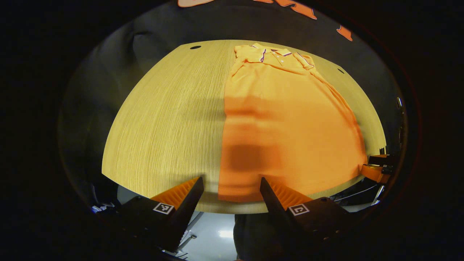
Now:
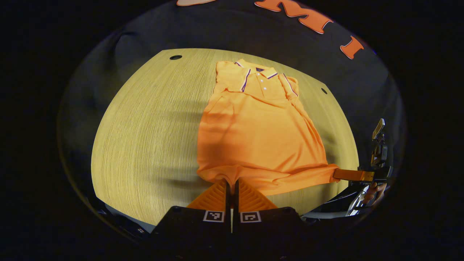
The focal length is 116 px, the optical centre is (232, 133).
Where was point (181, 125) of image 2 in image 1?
[206, 86]
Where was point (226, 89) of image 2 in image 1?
[246, 60]
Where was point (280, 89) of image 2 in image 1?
[297, 63]
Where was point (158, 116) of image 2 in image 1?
[183, 83]
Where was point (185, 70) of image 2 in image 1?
[206, 54]
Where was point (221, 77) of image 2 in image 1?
[240, 54]
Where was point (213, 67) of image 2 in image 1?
[231, 50]
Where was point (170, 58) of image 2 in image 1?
[190, 48]
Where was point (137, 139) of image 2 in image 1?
[161, 102]
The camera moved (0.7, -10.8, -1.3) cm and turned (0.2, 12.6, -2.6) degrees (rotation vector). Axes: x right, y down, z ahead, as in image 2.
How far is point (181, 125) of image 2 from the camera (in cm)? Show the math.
Same point in image 1: (206, 86)
Lens distortion: too large to triangulate
Depth ≈ 24.4 cm
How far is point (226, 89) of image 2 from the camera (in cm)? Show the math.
Same point in image 1: (246, 60)
Lens distortion: too large to triangulate
Depth ≈ 32.0 cm
